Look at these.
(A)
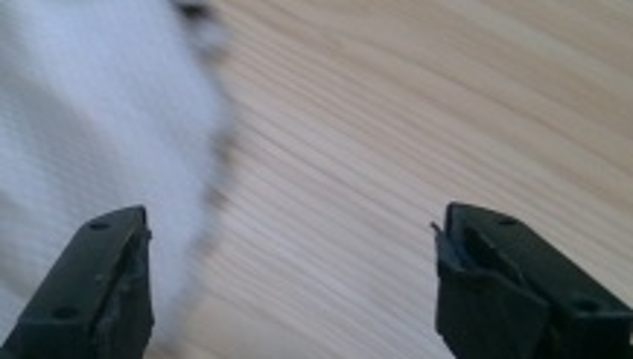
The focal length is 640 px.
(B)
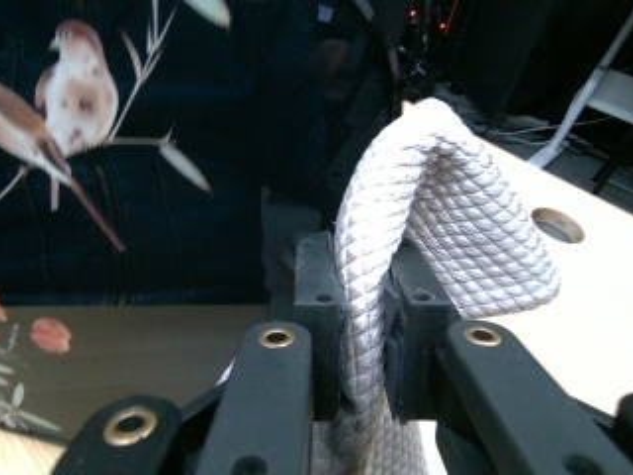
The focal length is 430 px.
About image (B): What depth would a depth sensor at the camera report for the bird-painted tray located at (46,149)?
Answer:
11.8 cm.
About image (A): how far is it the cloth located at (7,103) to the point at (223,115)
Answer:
6.0 cm.
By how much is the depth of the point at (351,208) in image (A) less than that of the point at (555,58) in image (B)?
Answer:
160.7 cm.
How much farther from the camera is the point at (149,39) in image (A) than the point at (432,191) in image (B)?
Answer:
8.3 cm.
